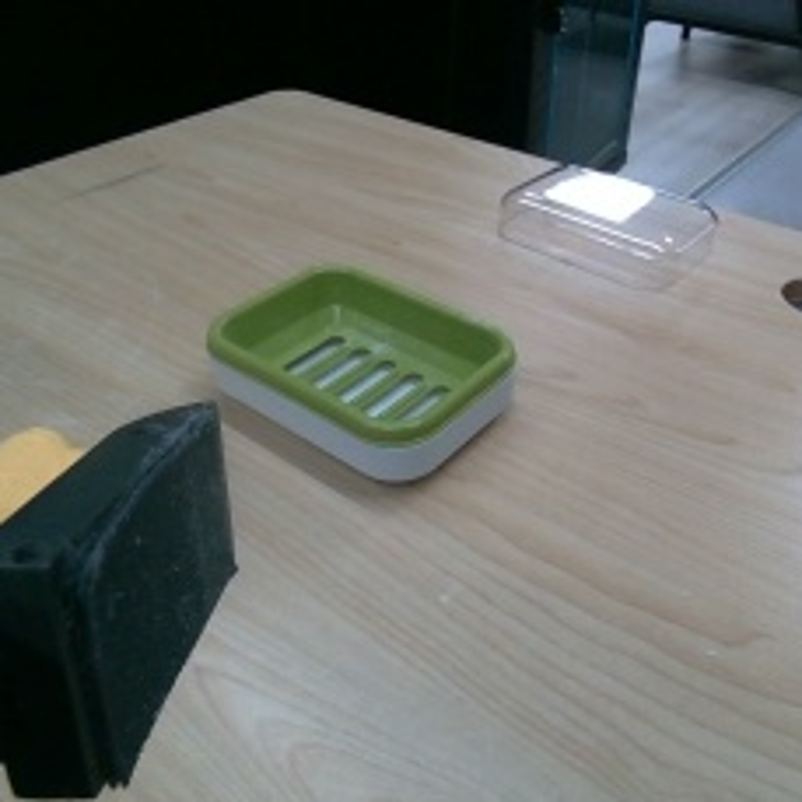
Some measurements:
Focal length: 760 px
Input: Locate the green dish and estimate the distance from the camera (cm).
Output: (x=362, y=365), 37.7cm
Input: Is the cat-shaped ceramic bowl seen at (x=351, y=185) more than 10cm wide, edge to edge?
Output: Can't see any cat-shaped ceramic bowl.
